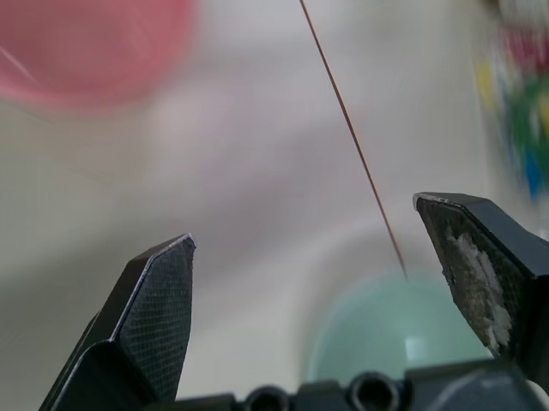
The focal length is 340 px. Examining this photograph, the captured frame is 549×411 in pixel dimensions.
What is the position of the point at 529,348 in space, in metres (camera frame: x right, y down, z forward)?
(0.050, 0.028, 0.064)

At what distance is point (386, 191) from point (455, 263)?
0.198 metres

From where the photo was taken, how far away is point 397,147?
0.930ft

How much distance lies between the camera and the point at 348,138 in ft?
0.869

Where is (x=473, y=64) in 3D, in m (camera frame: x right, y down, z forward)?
(0.193, -0.134, 0.319)

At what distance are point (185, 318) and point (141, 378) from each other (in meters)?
0.025

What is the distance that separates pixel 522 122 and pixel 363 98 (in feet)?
0.486

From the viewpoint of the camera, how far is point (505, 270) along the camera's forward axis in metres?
0.065

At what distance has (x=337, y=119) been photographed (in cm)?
26.2

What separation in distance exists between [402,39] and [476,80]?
0.089m

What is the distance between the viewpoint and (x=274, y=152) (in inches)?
9.34

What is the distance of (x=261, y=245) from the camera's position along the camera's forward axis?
22.7 cm

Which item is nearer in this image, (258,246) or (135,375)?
(135,375)

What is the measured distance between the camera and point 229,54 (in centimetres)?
22.6

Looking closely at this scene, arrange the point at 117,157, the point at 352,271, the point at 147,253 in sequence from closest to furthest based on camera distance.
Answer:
the point at 147,253
the point at 117,157
the point at 352,271

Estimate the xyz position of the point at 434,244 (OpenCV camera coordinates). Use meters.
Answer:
(0.047, 0.011, 0.097)

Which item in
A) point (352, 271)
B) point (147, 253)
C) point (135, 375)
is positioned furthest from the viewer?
point (352, 271)

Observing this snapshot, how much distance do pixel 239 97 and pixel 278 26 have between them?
6.6 cm

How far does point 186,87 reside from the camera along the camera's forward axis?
0.213 metres

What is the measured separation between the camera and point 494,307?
71 millimetres

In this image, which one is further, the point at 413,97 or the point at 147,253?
the point at 413,97

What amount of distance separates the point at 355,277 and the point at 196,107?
0.165m

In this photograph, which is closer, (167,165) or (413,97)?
(167,165)
